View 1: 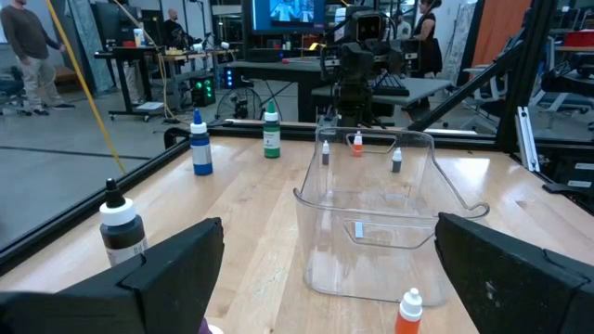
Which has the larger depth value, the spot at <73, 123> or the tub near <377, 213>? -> The spot at <73, 123>
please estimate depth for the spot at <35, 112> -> 3.9 m
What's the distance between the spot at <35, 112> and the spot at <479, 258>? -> 5.2 m
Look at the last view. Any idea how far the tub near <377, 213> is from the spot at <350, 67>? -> 0.3 m
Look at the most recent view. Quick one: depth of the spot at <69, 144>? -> 3.0 m
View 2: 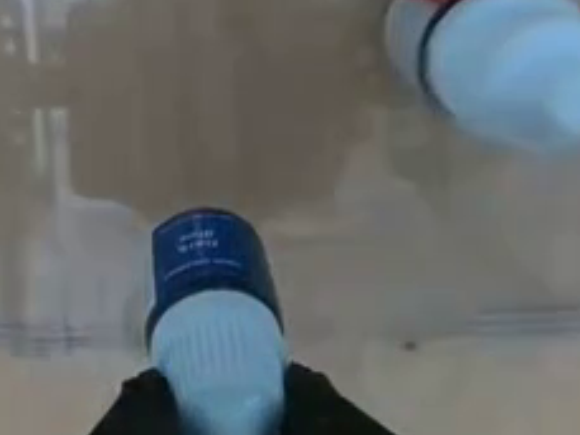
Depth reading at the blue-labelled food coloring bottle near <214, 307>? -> 0.1 m
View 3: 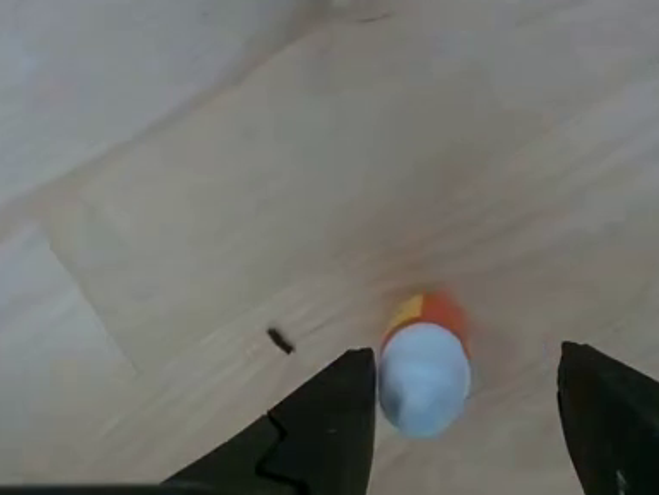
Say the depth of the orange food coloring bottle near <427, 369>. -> 0.1 m
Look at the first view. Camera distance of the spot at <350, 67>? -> 0.5 m
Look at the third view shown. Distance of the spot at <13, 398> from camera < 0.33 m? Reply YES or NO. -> YES
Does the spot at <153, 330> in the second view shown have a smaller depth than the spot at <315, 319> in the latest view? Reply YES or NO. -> YES
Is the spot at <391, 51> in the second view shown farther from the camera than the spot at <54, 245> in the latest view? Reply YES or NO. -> NO
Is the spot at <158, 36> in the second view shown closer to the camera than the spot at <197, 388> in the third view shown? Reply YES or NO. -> YES
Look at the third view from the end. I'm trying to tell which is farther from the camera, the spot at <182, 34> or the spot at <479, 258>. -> The spot at <182, 34>
